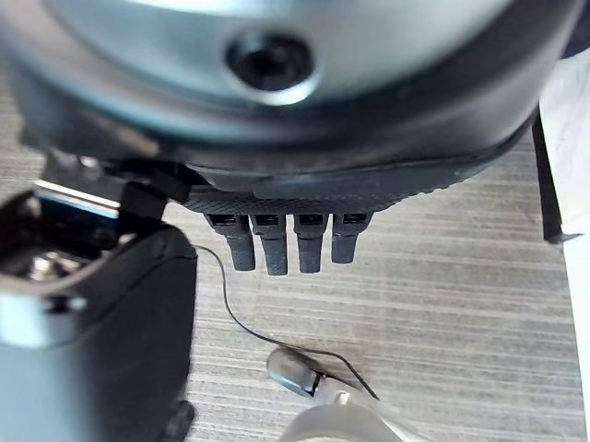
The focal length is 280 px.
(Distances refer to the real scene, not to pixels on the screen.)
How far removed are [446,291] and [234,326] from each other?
20.23 inches

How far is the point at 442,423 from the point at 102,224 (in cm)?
76.0

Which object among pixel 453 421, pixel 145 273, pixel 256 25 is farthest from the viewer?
pixel 453 421

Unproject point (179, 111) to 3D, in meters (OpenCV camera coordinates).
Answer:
(-0.020, -0.021, 0.048)

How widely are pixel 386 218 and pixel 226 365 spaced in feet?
1.75

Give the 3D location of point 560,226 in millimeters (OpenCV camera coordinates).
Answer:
(633, -13, 654)

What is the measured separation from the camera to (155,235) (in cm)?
6.1

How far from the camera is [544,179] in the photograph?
0.69 m

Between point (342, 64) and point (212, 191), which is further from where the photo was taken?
point (212, 191)

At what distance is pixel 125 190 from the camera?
0.185ft

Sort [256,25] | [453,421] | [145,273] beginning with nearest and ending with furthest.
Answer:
[256,25]
[145,273]
[453,421]

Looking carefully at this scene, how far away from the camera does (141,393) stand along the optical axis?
2.95 inches

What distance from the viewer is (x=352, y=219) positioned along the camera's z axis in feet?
0.41

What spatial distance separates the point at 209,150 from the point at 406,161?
4.3cm

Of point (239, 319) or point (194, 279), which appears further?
point (239, 319)

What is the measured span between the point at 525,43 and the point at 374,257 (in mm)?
665

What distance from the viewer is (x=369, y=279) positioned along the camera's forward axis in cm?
67.2

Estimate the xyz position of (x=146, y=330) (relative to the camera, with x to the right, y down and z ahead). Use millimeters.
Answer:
(-37, 25, 69)

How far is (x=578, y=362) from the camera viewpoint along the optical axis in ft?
1.91

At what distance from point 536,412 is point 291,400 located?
0.52m

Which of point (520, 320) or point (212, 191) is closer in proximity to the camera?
point (212, 191)

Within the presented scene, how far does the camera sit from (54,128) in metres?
0.05

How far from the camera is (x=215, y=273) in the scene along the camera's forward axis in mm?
720
